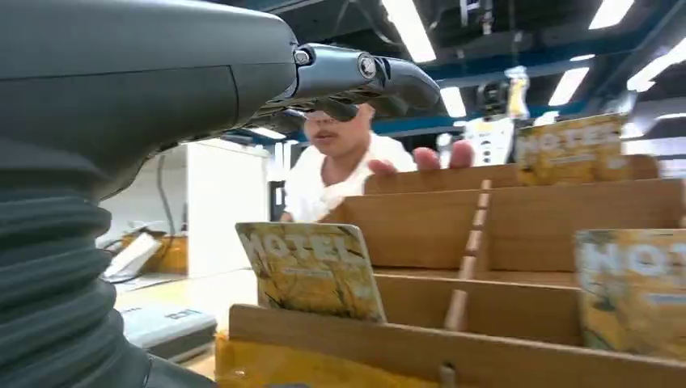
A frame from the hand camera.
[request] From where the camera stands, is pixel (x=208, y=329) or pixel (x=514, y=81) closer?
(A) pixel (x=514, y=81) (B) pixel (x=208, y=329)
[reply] B
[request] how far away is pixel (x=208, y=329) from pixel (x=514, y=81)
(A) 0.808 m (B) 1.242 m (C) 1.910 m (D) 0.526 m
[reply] C
